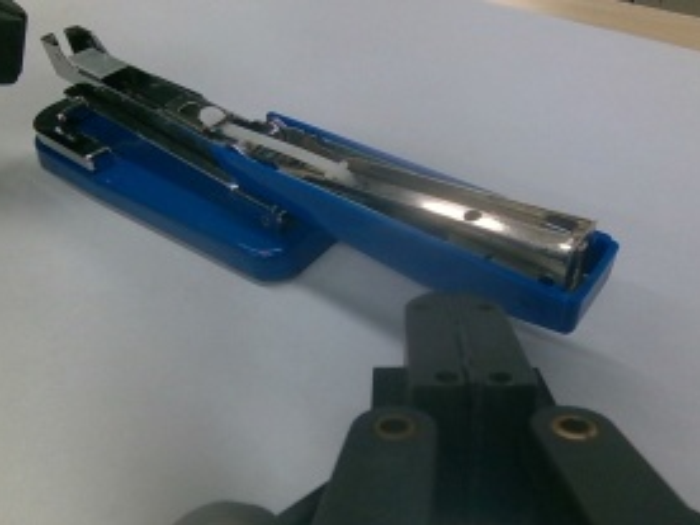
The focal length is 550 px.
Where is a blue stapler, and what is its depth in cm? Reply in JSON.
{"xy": [265, 188], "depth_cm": 15.8}
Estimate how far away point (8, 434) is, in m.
0.135
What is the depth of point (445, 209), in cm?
13.0
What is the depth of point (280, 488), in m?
0.124
